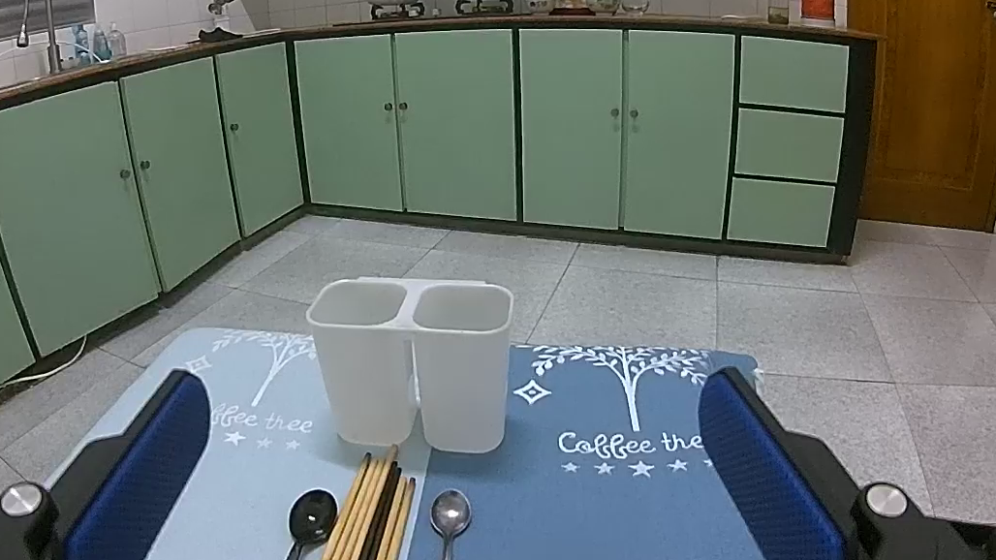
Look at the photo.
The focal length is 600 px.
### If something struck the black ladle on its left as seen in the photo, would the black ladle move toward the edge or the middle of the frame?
The middle

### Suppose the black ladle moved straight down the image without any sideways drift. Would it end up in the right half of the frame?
No

